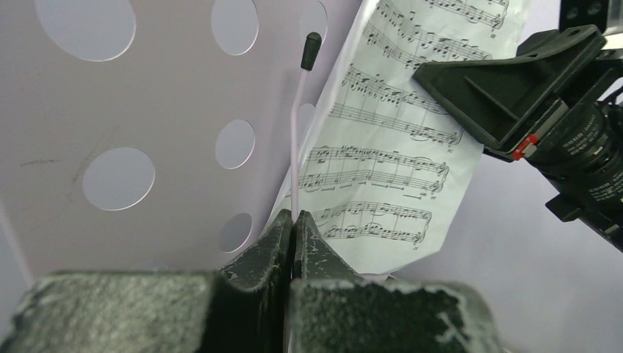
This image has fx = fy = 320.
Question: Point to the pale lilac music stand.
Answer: (146, 110)

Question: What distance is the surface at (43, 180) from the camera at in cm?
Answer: 8.9 cm.

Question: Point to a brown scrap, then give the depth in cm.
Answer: Brown scrap not found.

